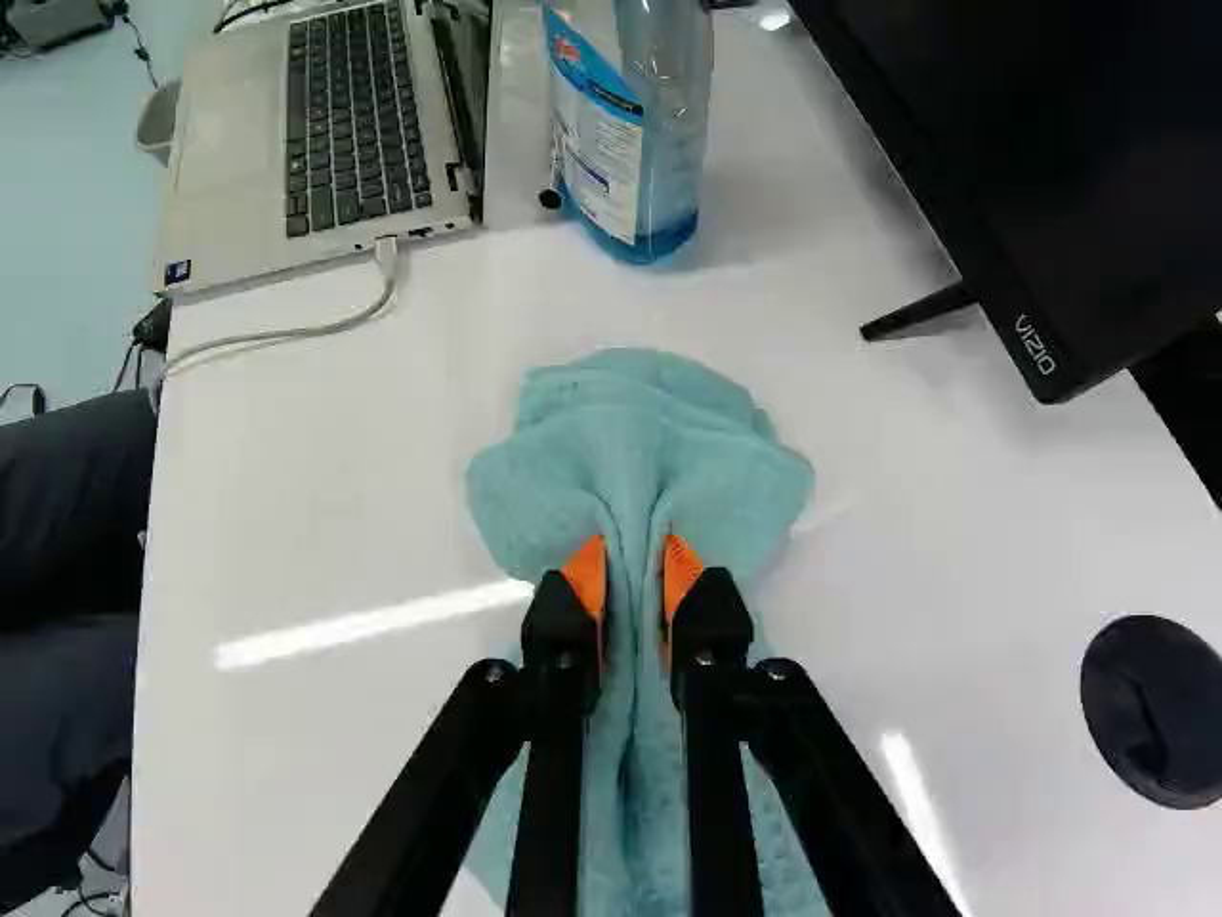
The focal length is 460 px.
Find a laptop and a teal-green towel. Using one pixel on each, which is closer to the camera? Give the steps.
Laptop: at (329, 134), depth ≈ 34.7 cm
Teal-green towel: at (634, 447), depth ≈ 19.1 cm
Compare the depths: 19.1 < 34.7
Closer: teal-green towel
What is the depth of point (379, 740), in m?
0.217
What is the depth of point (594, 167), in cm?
26.1
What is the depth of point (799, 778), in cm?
10.4
